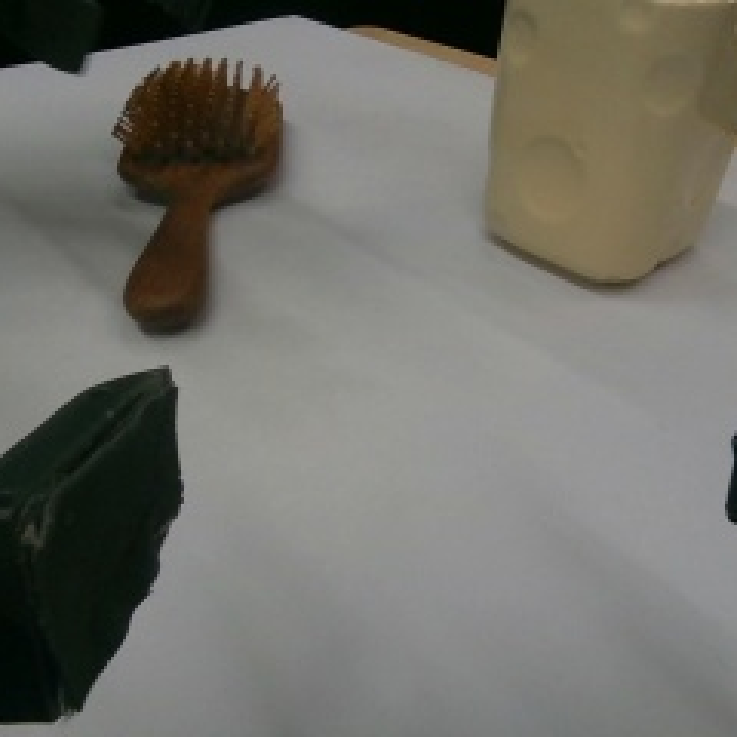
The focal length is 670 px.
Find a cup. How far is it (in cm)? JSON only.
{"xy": [618, 124], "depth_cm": 23.3}
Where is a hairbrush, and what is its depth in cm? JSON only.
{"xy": [194, 152], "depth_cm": 33.6}
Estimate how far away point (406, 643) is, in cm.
15.8
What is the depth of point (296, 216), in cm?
32.7
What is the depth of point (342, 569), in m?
0.174
